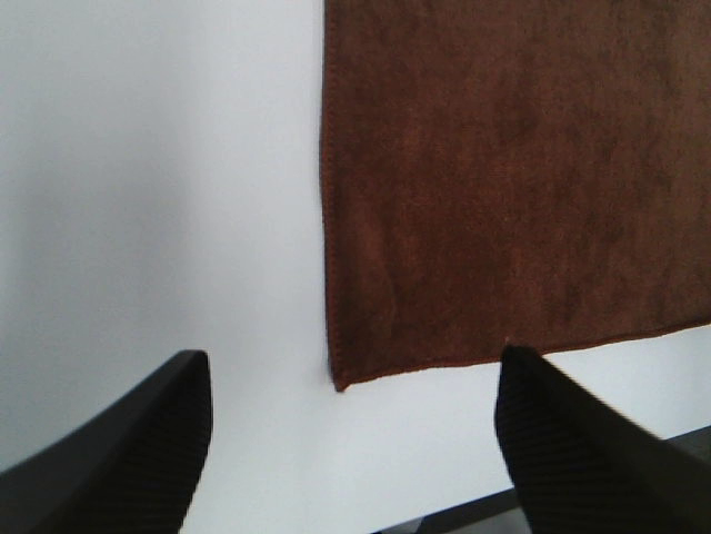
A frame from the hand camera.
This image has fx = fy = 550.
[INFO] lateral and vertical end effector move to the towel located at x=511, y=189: Right: 7.3 cm, up: 0.7 cm
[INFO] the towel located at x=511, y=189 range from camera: 24.7 cm
